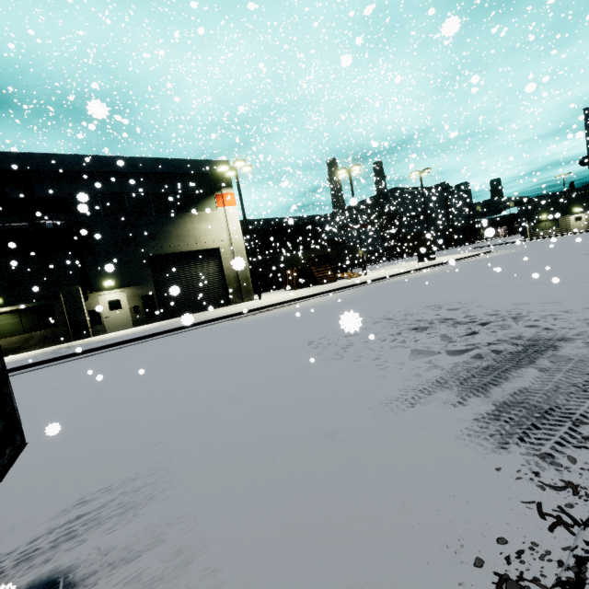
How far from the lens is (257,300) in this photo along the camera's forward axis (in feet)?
72.1

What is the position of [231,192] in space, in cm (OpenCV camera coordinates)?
(-488, -787, 2280)

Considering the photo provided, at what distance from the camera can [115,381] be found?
776 cm

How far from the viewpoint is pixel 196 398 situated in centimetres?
553

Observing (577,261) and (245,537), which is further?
(577,261)

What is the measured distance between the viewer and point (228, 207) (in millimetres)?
22656

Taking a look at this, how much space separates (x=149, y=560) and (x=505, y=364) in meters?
5.08

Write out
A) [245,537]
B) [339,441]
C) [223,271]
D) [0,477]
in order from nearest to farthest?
[0,477] < [245,537] < [339,441] < [223,271]

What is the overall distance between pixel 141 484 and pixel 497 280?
47.7 feet

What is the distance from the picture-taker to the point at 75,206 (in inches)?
706

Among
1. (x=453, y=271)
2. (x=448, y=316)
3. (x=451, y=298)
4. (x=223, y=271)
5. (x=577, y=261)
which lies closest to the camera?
(x=448, y=316)

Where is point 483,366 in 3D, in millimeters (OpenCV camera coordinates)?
(2978, 1137, 4637)

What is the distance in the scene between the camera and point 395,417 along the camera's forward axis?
371cm

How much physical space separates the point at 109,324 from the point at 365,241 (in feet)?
170

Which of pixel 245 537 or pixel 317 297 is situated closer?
pixel 245 537

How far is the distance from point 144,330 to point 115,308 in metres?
4.85

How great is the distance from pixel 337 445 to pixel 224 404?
2.41m

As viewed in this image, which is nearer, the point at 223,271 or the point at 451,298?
the point at 451,298

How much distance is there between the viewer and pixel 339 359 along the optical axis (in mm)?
6270

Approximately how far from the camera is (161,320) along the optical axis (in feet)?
66.2

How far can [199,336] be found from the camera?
12.4 metres

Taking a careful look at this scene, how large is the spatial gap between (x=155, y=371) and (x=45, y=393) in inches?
114

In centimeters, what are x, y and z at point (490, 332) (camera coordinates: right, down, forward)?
(414, 80, 620)
